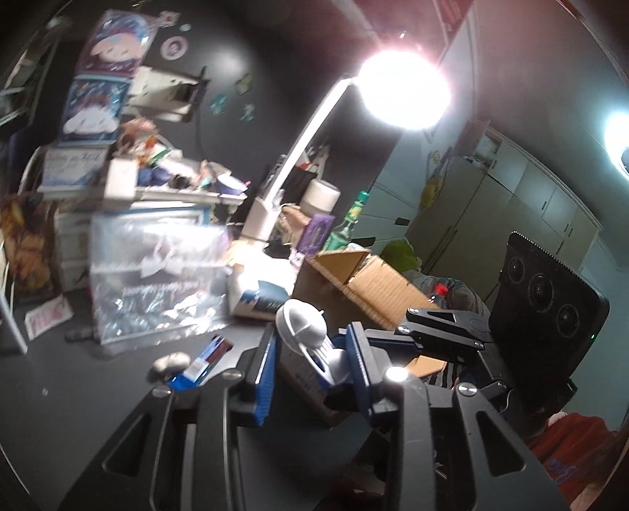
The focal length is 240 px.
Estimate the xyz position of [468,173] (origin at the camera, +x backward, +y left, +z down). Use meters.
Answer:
(-2.181, -1.750, -1.052)

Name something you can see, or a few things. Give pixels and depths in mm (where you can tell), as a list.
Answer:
- lamp (302, 143): 432 mm
- open cardboard box (366, 283): 386 mm
- small blue box (204, 363): 261 mm
- clear plastic bag (157, 271)
- silver-grey plastic toy (310, 338): 122 mm
- dark desk (78, 393)

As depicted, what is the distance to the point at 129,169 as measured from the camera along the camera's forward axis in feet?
0.698

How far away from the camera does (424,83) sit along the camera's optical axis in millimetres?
275

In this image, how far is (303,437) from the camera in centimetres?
24.7

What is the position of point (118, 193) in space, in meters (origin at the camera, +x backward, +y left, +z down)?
(-0.198, 0.222, -0.082)

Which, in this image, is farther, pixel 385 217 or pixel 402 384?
pixel 385 217

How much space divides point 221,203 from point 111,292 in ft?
0.718

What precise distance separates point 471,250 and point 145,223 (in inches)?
112.01

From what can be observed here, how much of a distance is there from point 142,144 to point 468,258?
286.5cm

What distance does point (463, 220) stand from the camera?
90.53 inches

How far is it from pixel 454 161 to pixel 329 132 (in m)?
2.374

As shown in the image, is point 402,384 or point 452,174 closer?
point 402,384

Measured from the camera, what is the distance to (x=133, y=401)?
0.584 feet

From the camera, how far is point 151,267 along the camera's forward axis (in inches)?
10.49

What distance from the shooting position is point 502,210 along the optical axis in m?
2.023

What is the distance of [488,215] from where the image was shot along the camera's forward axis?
2124mm

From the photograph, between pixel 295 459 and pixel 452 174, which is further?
pixel 452 174
